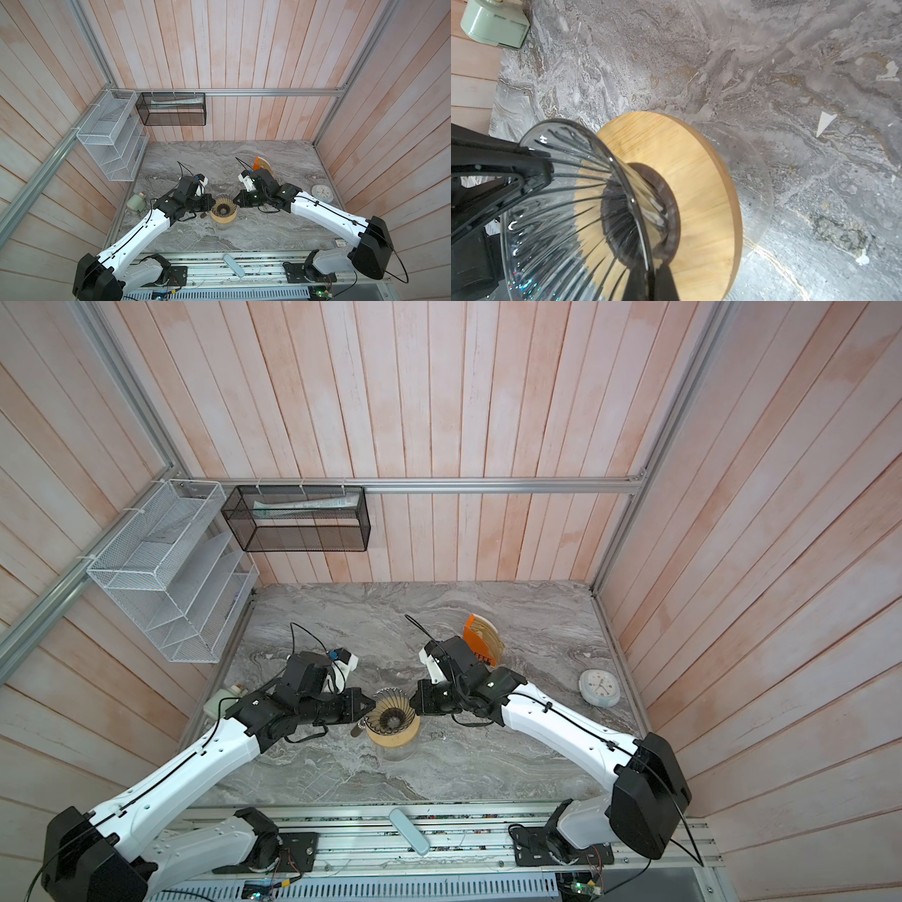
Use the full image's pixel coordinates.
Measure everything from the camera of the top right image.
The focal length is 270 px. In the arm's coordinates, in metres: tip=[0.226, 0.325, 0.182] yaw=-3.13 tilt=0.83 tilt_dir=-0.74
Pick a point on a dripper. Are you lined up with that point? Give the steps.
Dripper: at (553, 245)
Going straight down, the gripper lands at: (708, 240)
Error right in the picture ≈ -0.083 m
Error up in the picture ≈ -0.010 m
Picture right, in the arm's axes = (cos(yaw), sin(yaw)) = (cos(-3.13), sin(-3.13)) = (-1.000, -0.012)
Picture up, in the arm's axes = (-sin(yaw), cos(yaw)) = (0.012, -1.000)
Move = error right × picture right + error up × picture up = -0.083 × (-1.000, -0.012) + (-0.010) × (0.012, -1.000) = (0.083, 0.011) m
New position = tip + move = (0.226, 0.325) + (0.083, 0.011) = (0.309, 0.336) m
Distance to move = √(0.083² + 0.011²) = 0.084 m
Lined up (within 0.02 m)? 0.084 ≥ 0.02, so no
